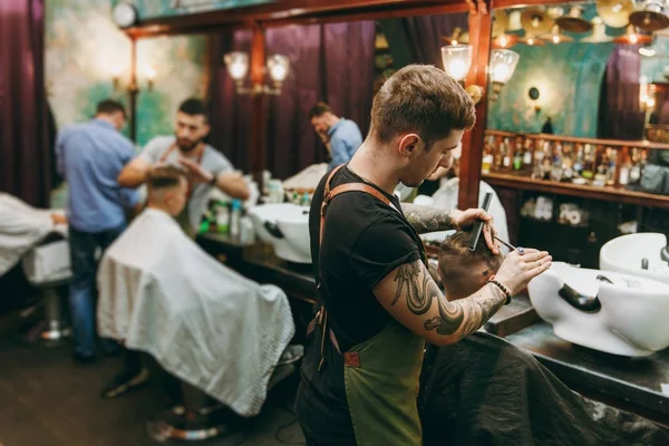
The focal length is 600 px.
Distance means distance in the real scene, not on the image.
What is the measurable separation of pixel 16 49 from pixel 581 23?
3728 mm

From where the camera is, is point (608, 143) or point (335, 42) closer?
point (608, 143)

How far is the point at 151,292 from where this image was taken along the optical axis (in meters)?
2.61

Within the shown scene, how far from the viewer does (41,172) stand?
172 inches

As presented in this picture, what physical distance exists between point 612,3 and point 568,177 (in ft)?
2.09

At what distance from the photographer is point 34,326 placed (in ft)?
13.7

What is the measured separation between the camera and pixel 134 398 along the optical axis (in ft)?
10.7

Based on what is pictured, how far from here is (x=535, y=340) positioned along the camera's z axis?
2059 mm

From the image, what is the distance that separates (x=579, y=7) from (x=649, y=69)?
0.34 meters

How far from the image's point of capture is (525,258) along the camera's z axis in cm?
145

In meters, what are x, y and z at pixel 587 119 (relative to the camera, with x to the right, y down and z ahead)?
(0.95, -0.39, 2.23)

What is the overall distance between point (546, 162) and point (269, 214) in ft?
4.87

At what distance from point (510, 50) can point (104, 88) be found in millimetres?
3353

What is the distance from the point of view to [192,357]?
2.60m

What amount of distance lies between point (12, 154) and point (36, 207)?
413 mm

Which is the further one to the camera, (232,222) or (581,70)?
(232,222)

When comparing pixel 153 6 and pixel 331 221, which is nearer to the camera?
pixel 331 221

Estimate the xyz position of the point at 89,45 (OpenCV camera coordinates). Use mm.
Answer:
(-1844, -1340, 4488)

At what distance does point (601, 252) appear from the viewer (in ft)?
7.20

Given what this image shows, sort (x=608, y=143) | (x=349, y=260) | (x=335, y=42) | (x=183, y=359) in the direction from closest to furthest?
(x=349, y=260) < (x=608, y=143) < (x=183, y=359) < (x=335, y=42)

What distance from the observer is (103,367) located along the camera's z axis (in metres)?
3.64

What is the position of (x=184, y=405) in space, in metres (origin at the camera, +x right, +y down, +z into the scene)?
(-0.73, 0.89, 2.89)

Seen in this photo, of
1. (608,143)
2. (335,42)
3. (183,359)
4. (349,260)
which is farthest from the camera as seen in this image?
(335,42)
